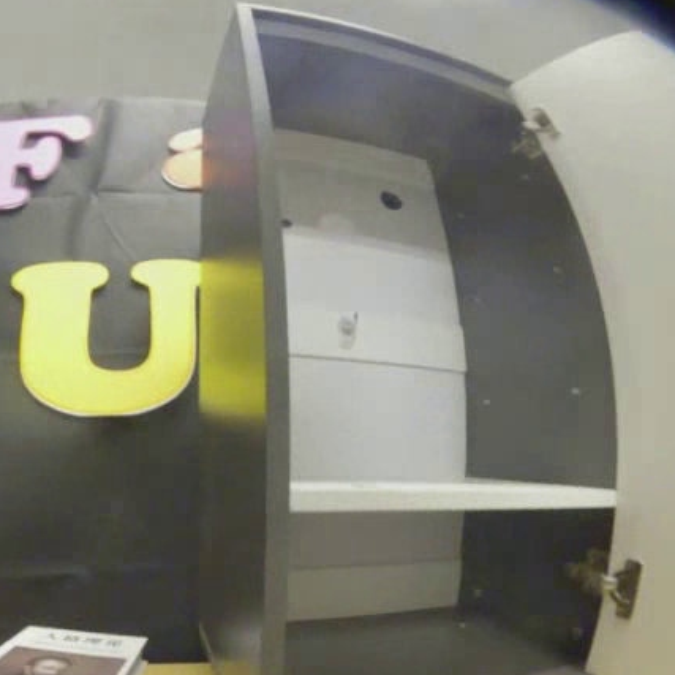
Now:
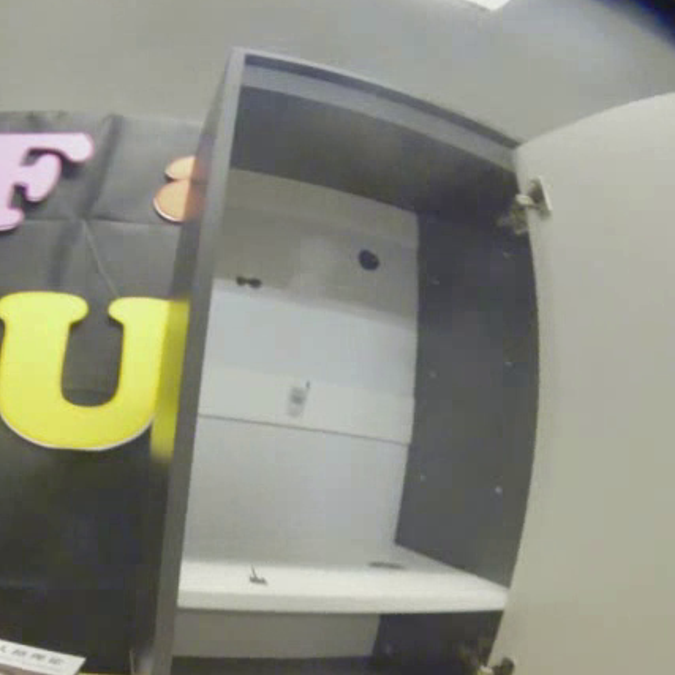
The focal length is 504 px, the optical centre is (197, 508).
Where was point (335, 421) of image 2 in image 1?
[388, 351]
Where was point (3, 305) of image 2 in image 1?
[20, 278]
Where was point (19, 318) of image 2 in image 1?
[38, 289]
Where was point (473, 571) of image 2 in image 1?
[565, 482]
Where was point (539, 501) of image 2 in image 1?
[623, 393]
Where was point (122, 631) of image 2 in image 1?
[183, 608]
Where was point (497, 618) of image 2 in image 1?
[609, 519]
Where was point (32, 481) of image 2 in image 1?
[66, 456]
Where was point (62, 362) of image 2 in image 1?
[88, 329]
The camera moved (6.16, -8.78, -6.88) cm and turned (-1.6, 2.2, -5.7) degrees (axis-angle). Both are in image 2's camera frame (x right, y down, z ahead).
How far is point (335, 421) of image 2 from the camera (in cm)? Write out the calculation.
Same point in image 1: (388, 351)
Lens distortion: too large to triangulate
Depth by eye ≈ 69.0 cm
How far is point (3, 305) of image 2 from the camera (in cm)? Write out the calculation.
Same point in image 1: (20, 278)
Lens distortion: too large to triangulate
Depth by eye ≈ 79.8 cm
